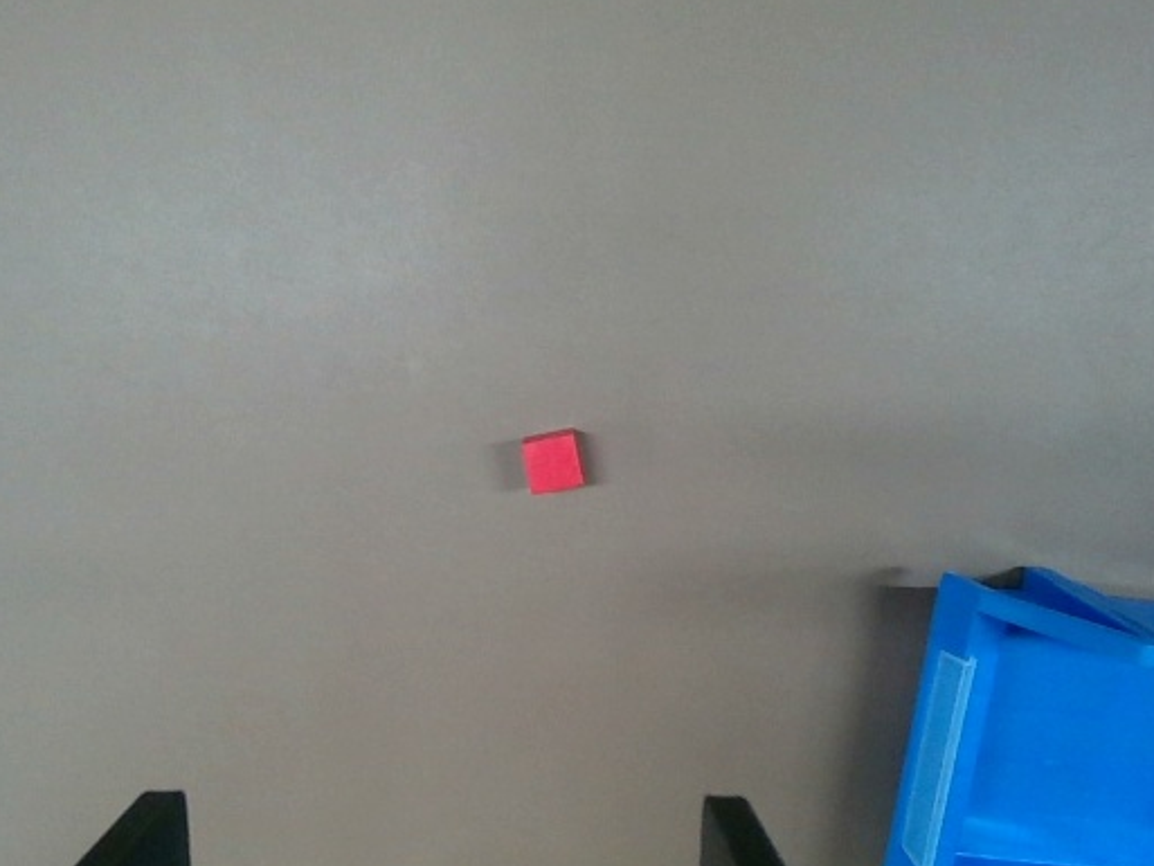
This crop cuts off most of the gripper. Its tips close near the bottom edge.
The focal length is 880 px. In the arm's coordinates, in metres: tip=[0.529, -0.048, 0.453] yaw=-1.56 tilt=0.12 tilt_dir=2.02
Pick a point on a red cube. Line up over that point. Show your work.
Red cube: at (552, 462)
Going straight down, the gripper lands at: (558, 521)
Offset right in the picture ~ -0.003 m
Offset up in the picture ~ 0.042 m
Picture right, in the arm's axes = (cos(yaw), sin(yaw)) = (cos(-1.56), sin(-1.56)) = (0.011, -1.000)
Picture up, in the arm's axes = (-sin(yaw), cos(yaw)) = (1.000, 0.011)
Move = offset right * picture right + offset up * picture up = -0.003 * (0.011, -1.000) + 0.042 * (1.000, 0.011) = (0.042, 0.003) m
Target = tip + move = (0.529, -0.048) + (0.042, 0.003) = (0.571, -0.045) m
Distance to move = sqrt(0.042**2 + 0.003**2) = 0.042 m
Lined up before moving (within 0.02 m)? 0.042 >= 0.02, so no
